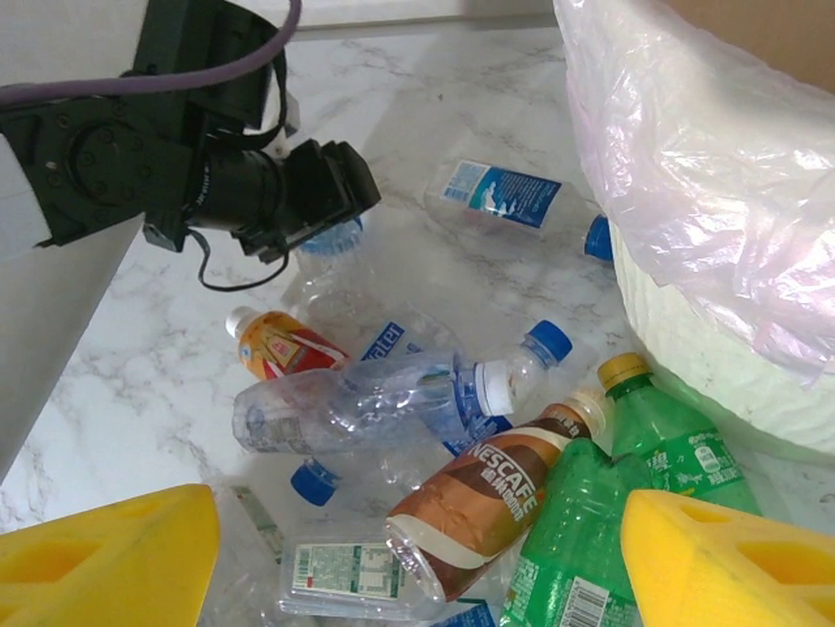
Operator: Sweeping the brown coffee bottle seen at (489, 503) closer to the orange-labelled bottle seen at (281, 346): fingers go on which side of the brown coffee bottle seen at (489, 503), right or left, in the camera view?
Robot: right
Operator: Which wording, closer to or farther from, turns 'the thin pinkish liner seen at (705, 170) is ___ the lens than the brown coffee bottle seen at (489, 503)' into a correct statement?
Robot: closer to
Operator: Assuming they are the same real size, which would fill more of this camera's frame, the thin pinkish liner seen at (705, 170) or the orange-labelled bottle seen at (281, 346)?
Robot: the thin pinkish liner
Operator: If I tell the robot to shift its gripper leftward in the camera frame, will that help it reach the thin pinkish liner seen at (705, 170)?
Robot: no
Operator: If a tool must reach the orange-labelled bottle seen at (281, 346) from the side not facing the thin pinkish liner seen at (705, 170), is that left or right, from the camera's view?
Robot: left
